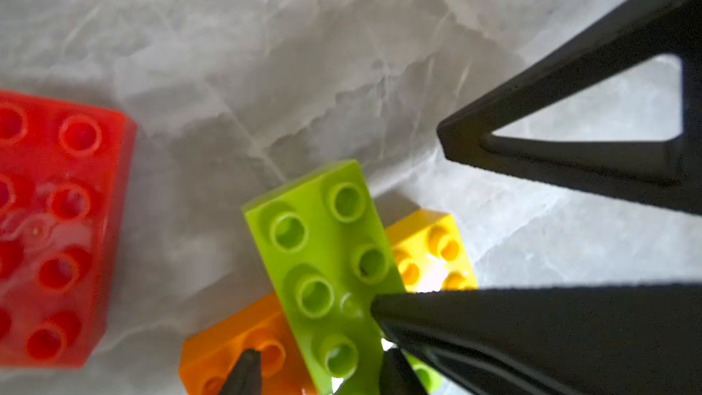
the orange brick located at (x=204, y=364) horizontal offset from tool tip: 3 centimeters left
